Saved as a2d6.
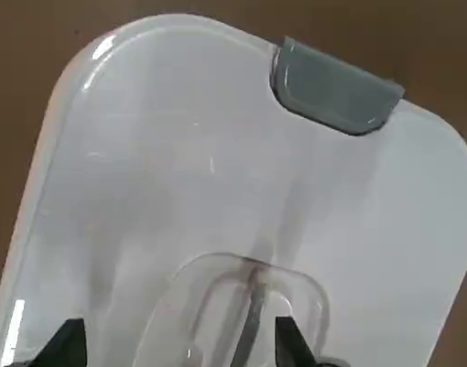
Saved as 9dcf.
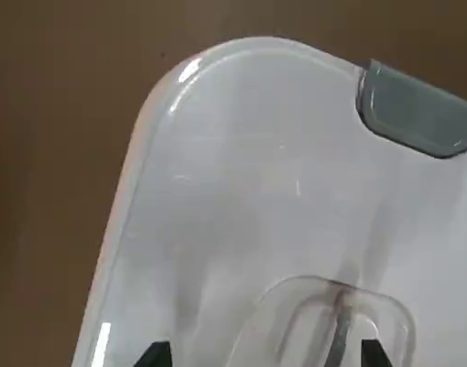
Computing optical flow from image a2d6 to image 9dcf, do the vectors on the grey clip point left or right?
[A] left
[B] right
B
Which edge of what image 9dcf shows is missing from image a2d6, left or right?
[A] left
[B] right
A
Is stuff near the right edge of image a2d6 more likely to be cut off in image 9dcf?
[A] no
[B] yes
B
